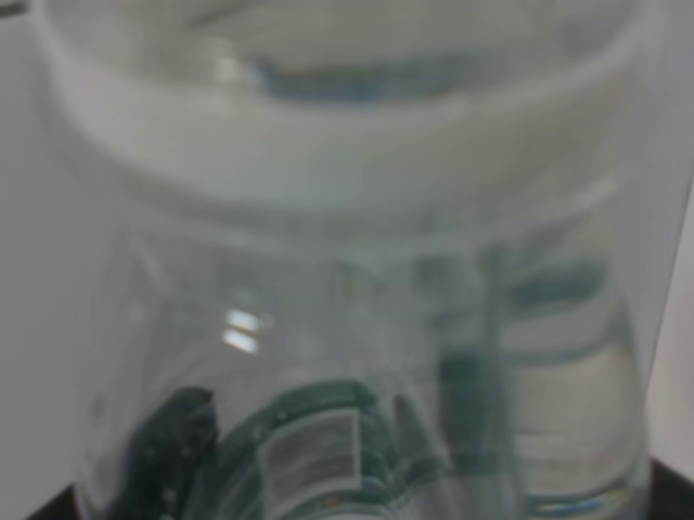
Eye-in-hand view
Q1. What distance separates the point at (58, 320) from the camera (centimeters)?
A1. ~26.0 centimeters

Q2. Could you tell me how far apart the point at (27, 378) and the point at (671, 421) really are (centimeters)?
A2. ~33.4 centimeters

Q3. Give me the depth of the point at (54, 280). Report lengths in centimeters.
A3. ~25.7 centimeters

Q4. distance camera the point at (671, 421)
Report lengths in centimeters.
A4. ~37.8 centimeters

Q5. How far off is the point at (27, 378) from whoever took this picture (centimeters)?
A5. ~26.2 centimeters

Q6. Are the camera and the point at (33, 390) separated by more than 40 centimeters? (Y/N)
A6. N

